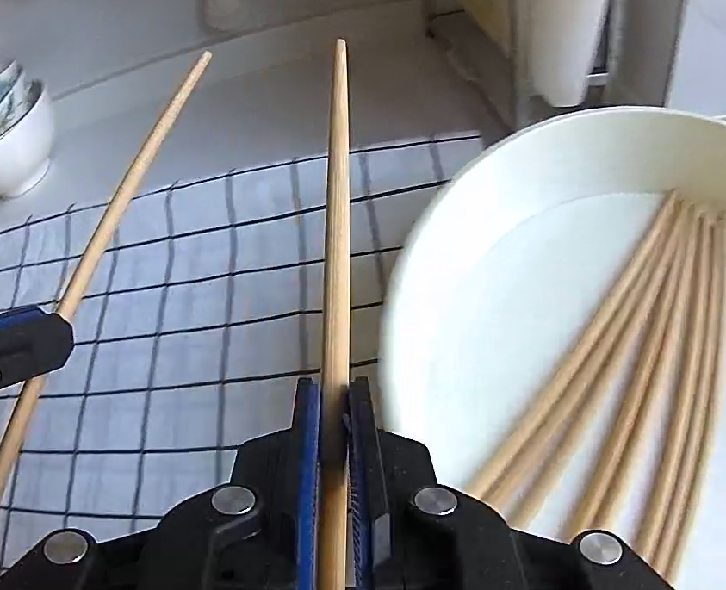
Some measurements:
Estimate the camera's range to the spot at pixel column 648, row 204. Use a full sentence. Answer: In this image, the depth of the spot at pixel column 648, row 204 is roughly 11.2 inches.
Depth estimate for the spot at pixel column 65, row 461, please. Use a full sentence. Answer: The estimated depth of the spot at pixel column 65, row 461 from the camera is 10.4 inches.
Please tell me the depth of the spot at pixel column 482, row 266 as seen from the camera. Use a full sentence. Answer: The depth of the spot at pixel column 482, row 266 is 10.9 inches.
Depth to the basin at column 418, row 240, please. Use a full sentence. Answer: The basin at column 418, row 240 has a depth from the camera of 8.7 inches.
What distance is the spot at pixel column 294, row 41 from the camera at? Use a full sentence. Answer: The range from the camera to the spot at pixel column 294, row 41 is 18.5 inches.
